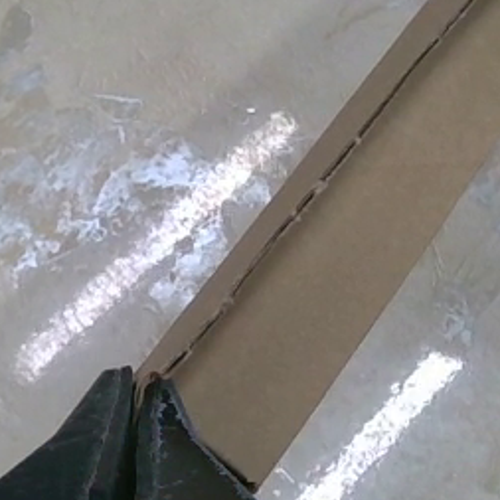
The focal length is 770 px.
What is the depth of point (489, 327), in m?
0.319
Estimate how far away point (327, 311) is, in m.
0.159
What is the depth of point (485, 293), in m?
0.322
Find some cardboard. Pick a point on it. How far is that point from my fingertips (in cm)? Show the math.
Where the fingertips would meet: pixel (138, 390), depth ≈ 14.8 cm
Cardboard: pixel (253, 354), depth ≈ 15.3 cm
Forward = object depth - fingertip depth = 15.3 - 14.8 = 0.5 cm
Right of the fingertips ≈ 2.3 cm
Down from the fingertips ≈ -0.6 cm
Distance = √(forward² + right² + down²) = √(0.5² + 2.3² + (-0.6)²) = 2.4 cm
